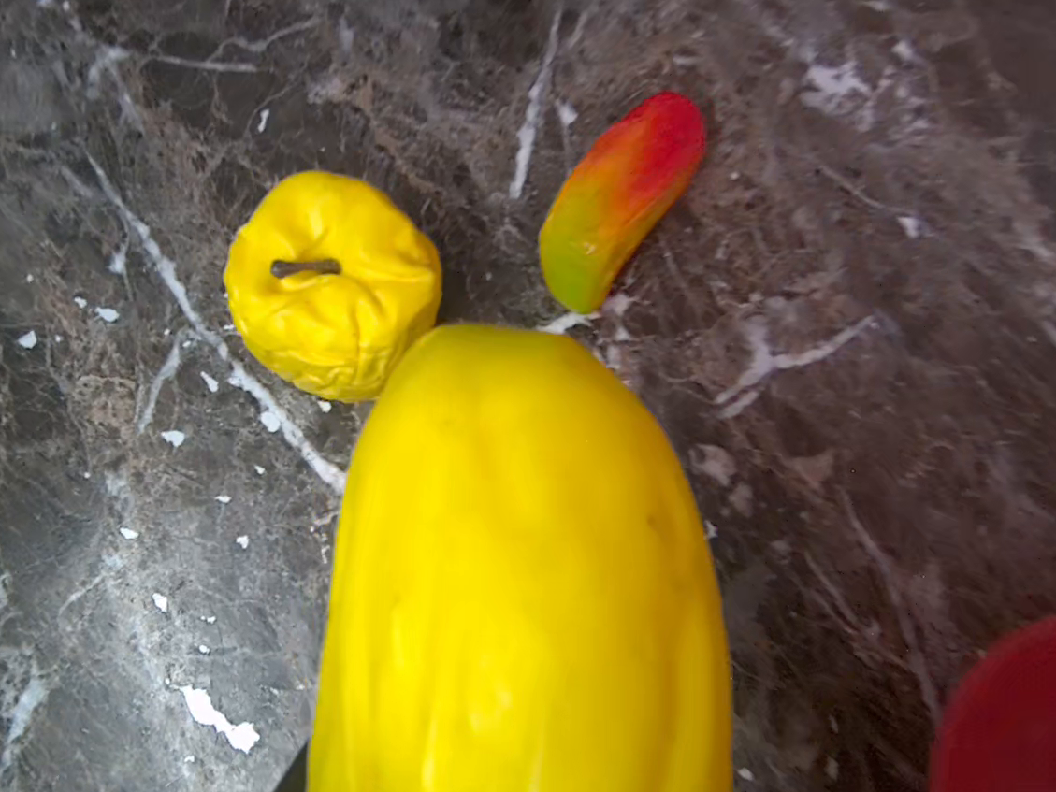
**Question:** Someone named the side of the slim red-to-orange plastic fruit seen at 638,166 that the round yellow fruit seen at 332,276 is on and got it right. Which side did they name, right or left?
A. right
B. left
**Answer:** B

**Question:** To centre the round yellow fruit seen at 332,276 in the photo, should the camera be panned left or right?
A. right
B. left
**Answer:** B

